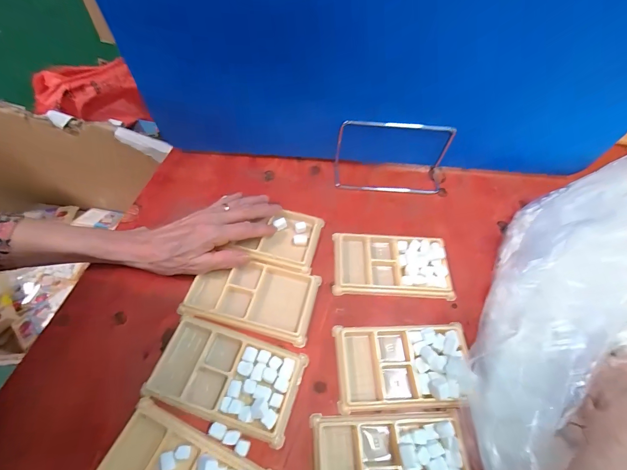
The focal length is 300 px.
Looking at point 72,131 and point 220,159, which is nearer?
point 220,159

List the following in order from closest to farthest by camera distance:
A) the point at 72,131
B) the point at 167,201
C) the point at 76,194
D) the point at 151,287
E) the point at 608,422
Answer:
the point at 608,422 < the point at 151,287 < the point at 167,201 < the point at 72,131 < the point at 76,194

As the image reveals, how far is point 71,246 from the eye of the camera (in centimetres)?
31.0

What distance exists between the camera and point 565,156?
439 millimetres

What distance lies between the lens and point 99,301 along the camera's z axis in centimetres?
32.6

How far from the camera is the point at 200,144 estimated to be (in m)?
0.427

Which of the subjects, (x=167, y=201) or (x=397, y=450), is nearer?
(x=397, y=450)

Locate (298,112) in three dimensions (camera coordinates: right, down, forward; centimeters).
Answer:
(-1.8, -14.9, 37.1)

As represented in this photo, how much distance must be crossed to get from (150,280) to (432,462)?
0.329m

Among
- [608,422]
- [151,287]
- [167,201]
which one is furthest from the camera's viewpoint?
[167,201]

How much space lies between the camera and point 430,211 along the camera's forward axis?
0.413 metres

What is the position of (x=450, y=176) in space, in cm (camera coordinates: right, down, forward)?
(20.4, -8.7, 45.2)

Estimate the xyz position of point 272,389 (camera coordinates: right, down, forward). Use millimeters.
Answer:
(-38, 145, 285)

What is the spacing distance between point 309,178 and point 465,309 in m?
0.259

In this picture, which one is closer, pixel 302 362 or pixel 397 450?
pixel 397 450

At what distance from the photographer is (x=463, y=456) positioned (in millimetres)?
262

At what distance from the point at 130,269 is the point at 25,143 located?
0.585m

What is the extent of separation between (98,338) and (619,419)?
464mm

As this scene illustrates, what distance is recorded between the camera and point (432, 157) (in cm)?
43.9

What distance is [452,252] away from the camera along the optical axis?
0.385 meters

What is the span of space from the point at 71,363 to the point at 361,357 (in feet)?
0.945

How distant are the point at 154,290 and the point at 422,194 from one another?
36.6cm

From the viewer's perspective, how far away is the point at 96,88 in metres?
0.898
